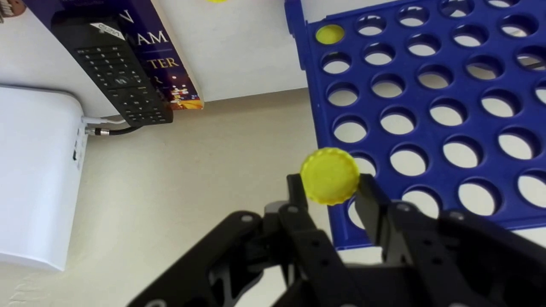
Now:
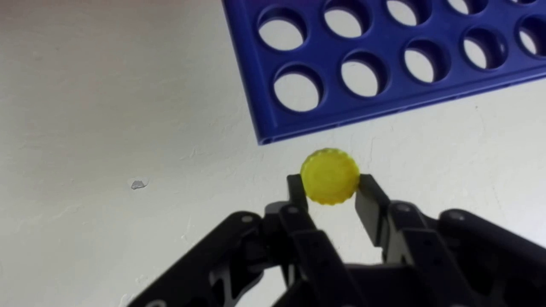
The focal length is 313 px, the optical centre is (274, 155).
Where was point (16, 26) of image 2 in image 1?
[187, 139]
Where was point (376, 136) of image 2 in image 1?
hidden
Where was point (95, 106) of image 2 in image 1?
[226, 196]
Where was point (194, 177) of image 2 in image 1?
hidden
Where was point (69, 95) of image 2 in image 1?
[210, 187]
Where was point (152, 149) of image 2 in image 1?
hidden
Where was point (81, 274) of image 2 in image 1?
out of view
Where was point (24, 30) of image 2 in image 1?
[191, 141]
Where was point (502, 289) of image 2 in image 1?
on the gripper
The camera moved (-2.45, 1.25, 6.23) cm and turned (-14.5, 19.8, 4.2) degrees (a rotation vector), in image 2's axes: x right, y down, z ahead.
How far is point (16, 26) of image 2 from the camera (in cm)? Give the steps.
Match in image 1: (187, 139)
Lens distortion: small
Without the rotation = (187, 139) rotated by (14.5, -19.8, -4.2) degrees = (39, 58)
Shift in y = 58 - 26 = 32 px
Pixels from centre = 58 - 155 = -97 px
Depth = (focal length * move down - pixels from centre * move ahead) / shift = (313 * 1.25 - (-97) * 6.23) / 32 = (391.25 - (-604.31)) / 32 = 995.56 / 32 = 31.1 cm
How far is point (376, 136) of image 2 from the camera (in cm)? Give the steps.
Match in image 1: hidden, so can't triangulate
Estimated depth ~ 40.8 cm
